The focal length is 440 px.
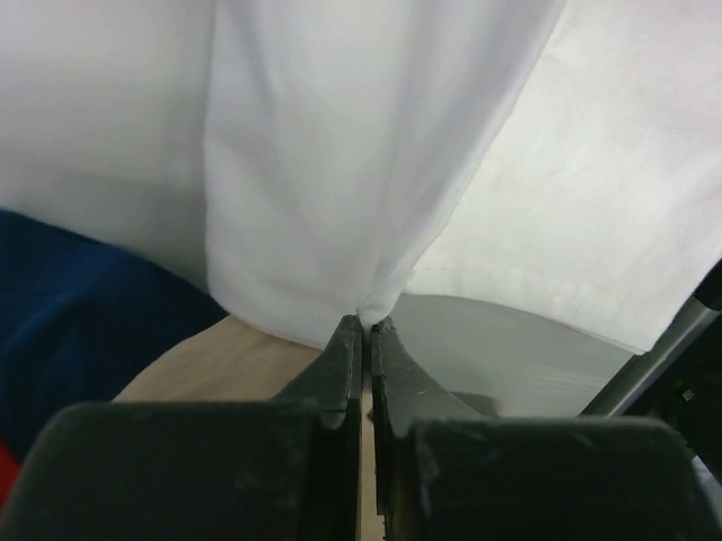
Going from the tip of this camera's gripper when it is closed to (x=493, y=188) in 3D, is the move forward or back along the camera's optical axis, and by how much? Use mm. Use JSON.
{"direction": "forward", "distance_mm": 36}

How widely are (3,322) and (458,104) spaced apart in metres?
0.176

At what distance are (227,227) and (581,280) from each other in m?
0.169

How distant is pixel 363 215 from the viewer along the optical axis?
0.171 metres

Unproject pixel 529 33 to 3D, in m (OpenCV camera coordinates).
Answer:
(0.054, -0.079, 0.145)

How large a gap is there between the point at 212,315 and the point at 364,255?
0.251 ft

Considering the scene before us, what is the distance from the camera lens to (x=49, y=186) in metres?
0.168

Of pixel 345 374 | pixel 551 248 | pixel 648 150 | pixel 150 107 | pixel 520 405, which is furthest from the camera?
pixel 520 405

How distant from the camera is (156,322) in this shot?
17.2 centimetres

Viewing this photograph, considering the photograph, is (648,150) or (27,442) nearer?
(27,442)

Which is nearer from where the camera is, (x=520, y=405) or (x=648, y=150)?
(x=648, y=150)

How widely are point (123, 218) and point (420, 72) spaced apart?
130 mm

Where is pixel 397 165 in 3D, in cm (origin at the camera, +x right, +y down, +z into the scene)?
(1.1, -3.9, 16.3)

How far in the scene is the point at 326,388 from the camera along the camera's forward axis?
86 millimetres

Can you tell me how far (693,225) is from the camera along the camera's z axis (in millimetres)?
205

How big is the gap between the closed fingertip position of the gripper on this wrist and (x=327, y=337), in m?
0.038

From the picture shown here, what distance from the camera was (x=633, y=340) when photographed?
9.54 inches

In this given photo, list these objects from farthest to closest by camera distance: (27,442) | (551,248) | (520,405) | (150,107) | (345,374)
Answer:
(520,405) > (551,248) > (150,107) > (27,442) > (345,374)

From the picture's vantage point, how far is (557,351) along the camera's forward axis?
0.813ft

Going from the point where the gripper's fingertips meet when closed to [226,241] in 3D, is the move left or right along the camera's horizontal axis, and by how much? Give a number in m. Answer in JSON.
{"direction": "left", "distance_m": 0.057}

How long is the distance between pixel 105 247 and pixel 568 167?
0.191 metres

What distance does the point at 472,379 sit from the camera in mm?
256

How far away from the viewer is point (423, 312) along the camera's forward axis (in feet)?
0.733

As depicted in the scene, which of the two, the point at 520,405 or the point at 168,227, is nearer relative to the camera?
the point at 168,227

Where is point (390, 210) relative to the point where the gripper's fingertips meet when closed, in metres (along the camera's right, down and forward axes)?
(0.008, -0.042, 0.018)

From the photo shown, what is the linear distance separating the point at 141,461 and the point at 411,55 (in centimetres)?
14.9

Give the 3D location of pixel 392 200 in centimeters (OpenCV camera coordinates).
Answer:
(1.0, -2.7, 16.7)
